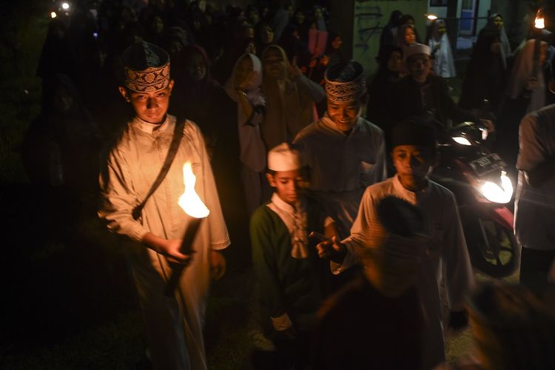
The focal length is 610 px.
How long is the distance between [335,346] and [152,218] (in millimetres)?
1452

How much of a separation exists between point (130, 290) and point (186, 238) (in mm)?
3516

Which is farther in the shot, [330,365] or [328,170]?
[328,170]

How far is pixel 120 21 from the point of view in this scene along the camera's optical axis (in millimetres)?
13133

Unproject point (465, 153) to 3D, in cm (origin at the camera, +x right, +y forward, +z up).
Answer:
(181, 588, 30)

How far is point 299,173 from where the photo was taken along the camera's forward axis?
358 centimetres

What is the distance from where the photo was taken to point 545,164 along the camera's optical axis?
3971 mm

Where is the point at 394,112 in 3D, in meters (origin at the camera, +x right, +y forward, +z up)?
(1.31, 6.83, 0.82)

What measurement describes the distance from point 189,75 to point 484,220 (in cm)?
371

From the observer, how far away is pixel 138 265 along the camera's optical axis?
3.76m

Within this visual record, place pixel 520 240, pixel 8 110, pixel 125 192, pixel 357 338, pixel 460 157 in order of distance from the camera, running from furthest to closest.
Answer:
pixel 8 110, pixel 460 157, pixel 520 240, pixel 125 192, pixel 357 338

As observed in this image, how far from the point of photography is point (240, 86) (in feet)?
19.8

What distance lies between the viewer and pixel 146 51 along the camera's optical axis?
11.8ft

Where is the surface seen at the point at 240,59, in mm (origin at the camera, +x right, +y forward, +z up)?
(-376, 6141, 1263)

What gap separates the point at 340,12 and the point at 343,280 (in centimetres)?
1269

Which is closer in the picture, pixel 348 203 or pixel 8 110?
pixel 348 203

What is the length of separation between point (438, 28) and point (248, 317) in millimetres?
8727

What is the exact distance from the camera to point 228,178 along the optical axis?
6.34m

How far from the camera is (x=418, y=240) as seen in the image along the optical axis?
292 centimetres

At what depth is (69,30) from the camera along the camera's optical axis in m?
14.0

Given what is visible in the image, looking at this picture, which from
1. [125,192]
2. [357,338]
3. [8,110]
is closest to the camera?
[357,338]

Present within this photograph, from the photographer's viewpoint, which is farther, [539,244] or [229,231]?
[229,231]

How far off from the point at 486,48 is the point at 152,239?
330 inches
